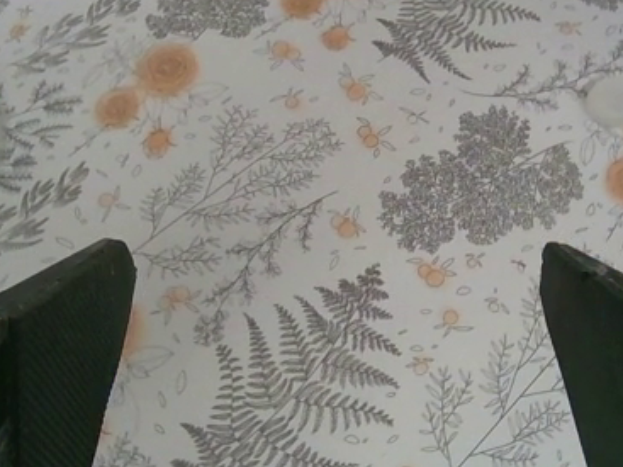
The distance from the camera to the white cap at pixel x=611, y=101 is 430 mm.
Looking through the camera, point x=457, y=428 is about 372 mm away.
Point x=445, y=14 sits 453 mm from the camera.
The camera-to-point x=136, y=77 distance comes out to 441 mm.
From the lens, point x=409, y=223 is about 407 mm away.
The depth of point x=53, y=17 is 456 mm.
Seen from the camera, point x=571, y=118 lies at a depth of 427 mm.
